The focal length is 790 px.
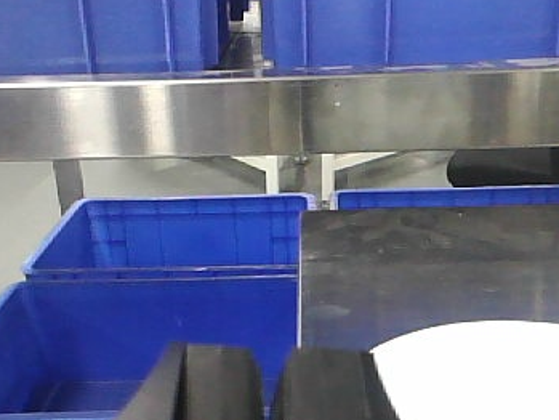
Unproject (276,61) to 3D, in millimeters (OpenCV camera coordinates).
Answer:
(-3, -122, 657)

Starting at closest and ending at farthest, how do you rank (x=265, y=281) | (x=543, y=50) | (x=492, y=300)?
1. (x=492, y=300)
2. (x=543, y=50)
3. (x=265, y=281)

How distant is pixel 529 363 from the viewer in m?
0.372

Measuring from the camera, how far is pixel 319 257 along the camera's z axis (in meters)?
0.554

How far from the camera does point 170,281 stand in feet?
3.995

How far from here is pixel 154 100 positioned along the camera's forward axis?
613 millimetres

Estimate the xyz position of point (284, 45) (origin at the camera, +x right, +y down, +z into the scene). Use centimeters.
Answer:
(0.3, -13.4, 64.8)

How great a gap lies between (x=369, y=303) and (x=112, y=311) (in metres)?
0.818

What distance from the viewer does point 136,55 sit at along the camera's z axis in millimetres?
641

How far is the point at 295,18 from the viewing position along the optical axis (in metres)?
0.637

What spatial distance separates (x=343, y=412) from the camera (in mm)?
96

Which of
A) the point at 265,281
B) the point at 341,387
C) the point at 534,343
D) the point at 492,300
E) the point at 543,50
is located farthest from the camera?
the point at 265,281

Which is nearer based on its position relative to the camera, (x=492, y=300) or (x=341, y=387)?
(x=341, y=387)

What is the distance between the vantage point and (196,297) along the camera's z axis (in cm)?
122.6

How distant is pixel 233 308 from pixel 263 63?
62.6 cm

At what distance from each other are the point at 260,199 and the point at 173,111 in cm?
95.8

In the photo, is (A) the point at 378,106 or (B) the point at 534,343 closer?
(B) the point at 534,343

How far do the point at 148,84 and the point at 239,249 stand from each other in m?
1.085

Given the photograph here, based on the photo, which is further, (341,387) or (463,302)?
(463,302)

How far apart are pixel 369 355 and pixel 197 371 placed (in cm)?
2.4

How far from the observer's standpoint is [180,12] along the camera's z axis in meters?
0.629

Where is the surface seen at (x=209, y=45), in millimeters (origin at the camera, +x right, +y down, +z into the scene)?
(-58, -135, 650)

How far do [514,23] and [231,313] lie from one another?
2.375 ft
